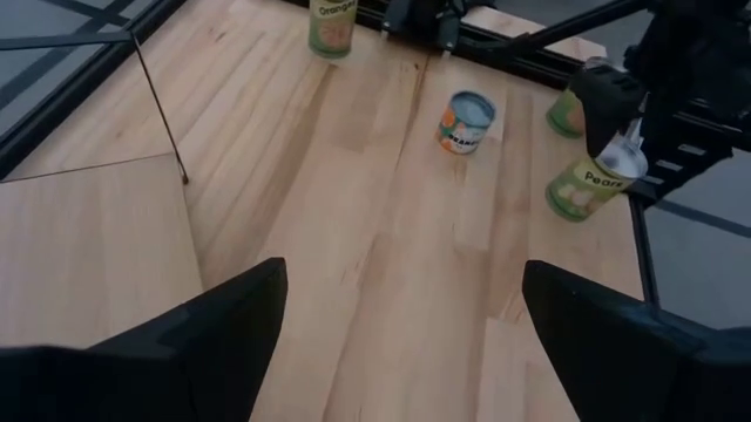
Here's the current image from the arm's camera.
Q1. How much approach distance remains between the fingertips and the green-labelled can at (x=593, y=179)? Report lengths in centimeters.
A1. approx. 33.6 centimetres

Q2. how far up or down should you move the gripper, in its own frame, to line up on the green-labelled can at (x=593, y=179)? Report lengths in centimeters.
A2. down by 5.8 centimetres

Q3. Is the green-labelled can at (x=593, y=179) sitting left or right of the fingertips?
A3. right

